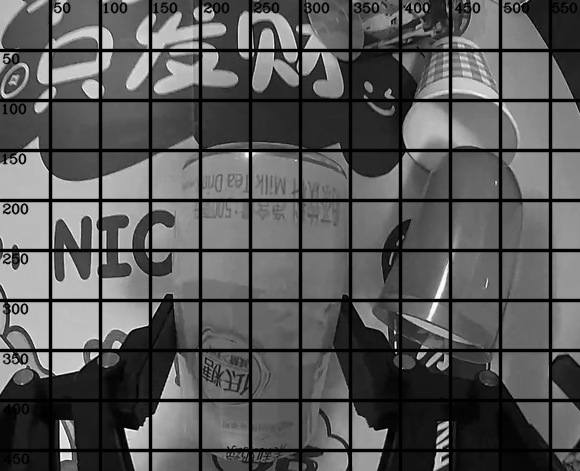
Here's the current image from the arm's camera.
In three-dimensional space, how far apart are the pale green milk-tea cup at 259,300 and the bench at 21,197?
14.8 cm.

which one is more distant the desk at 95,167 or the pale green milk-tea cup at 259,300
The desk.

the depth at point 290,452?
9.2 cm.

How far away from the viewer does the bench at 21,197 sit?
11.9 cm.

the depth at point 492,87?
12.5 cm.

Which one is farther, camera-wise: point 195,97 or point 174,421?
Point 195,97.

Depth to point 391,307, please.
12.6 cm.

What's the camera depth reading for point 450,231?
12.3 cm.

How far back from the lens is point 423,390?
6.9 cm.

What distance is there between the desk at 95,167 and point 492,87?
21.8 cm.

